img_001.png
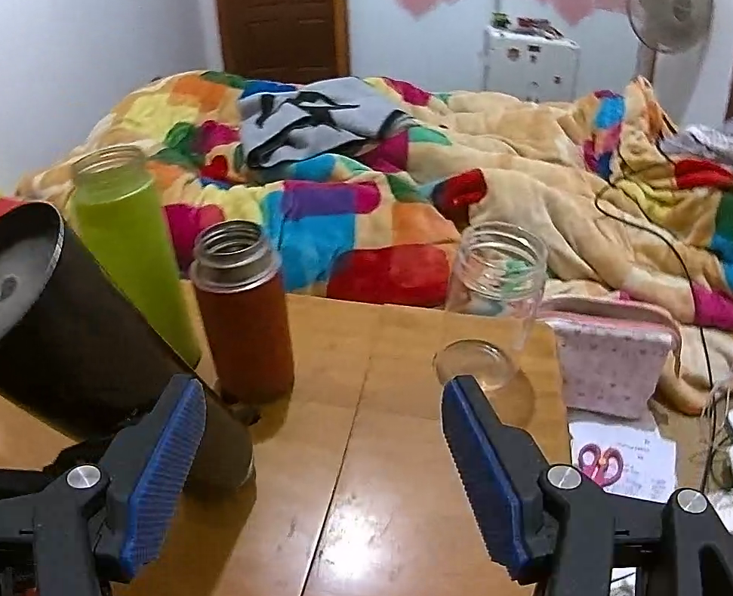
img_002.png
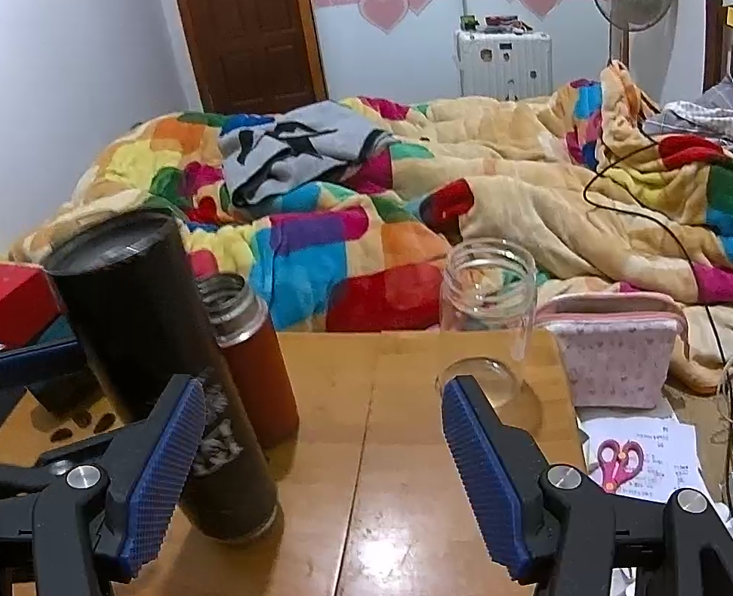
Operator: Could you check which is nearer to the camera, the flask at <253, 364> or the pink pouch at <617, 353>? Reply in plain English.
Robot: The flask, it seems.
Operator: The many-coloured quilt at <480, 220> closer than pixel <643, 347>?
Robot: no
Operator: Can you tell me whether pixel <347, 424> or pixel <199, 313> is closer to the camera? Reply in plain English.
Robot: Pixel <199, 313> is nearer.
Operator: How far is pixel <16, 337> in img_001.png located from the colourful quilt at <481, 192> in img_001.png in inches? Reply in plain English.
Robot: It's about 25.8 in.
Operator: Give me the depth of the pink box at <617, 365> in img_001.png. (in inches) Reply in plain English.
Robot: Somewhere near 19.4 in.
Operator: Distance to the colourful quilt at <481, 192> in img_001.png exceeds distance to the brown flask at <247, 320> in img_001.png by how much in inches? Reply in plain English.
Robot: 14.9 in behind.
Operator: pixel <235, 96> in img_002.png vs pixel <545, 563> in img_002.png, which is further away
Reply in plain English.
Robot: The more distant is pixel <235, 96> in img_002.png.
